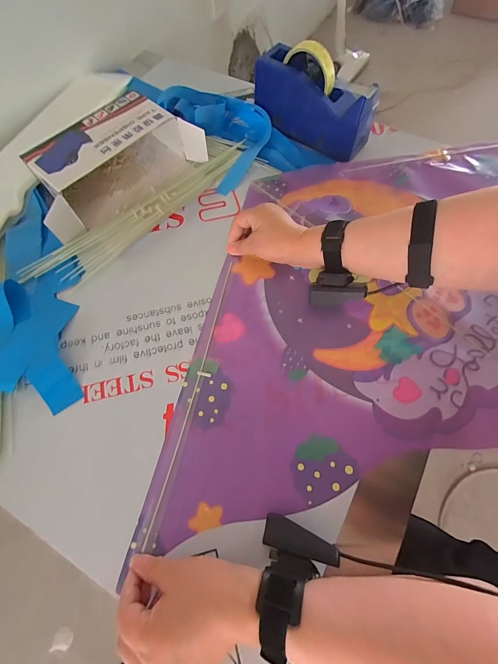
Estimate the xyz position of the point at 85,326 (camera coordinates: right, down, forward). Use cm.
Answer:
(-22.0, -0.7, 40.9)

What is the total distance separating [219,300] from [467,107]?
63.58 inches

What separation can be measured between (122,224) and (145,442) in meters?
0.322

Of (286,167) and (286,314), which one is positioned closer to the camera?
(286,314)

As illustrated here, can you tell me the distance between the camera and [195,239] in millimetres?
476

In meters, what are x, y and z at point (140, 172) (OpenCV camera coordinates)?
(-0.183, -0.269, 0.513)

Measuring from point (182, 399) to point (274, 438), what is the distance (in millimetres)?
118

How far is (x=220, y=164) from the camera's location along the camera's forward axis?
0.521 m

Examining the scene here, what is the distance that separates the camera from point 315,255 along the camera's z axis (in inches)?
14.87

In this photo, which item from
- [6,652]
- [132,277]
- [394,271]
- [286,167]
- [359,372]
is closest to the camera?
[394,271]

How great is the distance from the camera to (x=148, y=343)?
399 mm

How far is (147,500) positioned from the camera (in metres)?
0.331

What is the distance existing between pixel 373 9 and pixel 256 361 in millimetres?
1896

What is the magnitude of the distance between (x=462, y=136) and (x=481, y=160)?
119.9cm

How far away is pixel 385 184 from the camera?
497mm

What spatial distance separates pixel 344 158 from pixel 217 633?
2.079ft

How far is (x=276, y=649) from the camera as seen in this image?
23.6cm

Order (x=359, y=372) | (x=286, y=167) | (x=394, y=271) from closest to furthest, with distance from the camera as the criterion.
1. (x=394, y=271)
2. (x=359, y=372)
3. (x=286, y=167)

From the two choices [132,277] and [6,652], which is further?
[6,652]

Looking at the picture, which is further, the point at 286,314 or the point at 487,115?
the point at 487,115

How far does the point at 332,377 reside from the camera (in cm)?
37.6

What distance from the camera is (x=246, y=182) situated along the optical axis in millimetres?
508

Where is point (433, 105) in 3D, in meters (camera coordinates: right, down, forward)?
(0.789, -0.968, 1.300)
